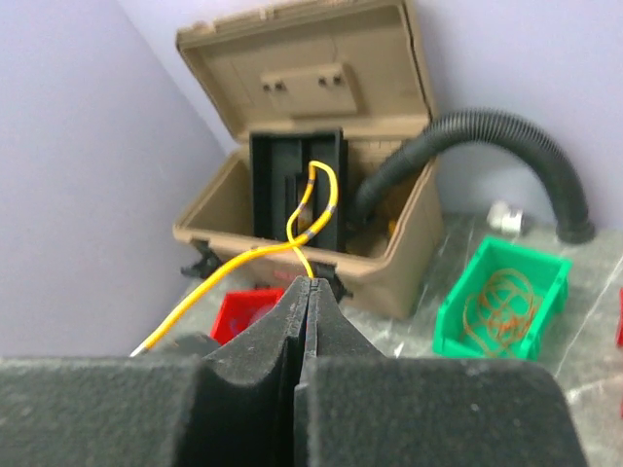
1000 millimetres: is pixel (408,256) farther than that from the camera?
no
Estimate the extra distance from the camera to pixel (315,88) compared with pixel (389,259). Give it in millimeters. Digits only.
159
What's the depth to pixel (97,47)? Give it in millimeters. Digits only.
770
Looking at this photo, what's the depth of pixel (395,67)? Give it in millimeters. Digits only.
614
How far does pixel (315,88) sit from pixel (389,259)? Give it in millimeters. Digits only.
330
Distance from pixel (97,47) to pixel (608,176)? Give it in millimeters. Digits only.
868
